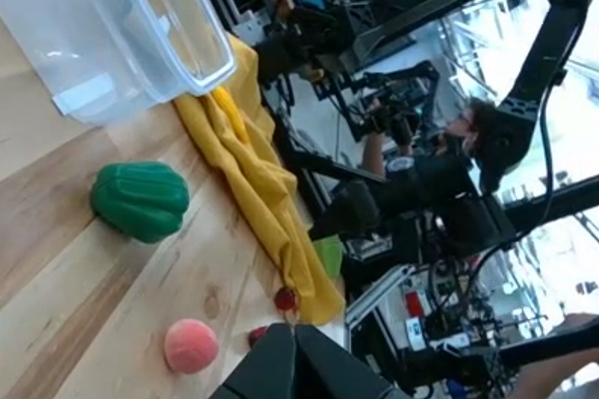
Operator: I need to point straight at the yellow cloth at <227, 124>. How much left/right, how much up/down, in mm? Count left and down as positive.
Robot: +41, -20
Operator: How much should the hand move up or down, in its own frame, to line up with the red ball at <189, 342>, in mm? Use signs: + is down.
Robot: +93
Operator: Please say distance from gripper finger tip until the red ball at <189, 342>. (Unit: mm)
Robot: 201
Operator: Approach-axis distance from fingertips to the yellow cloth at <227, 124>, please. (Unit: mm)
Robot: 416
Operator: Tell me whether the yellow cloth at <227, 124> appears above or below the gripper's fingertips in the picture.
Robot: above
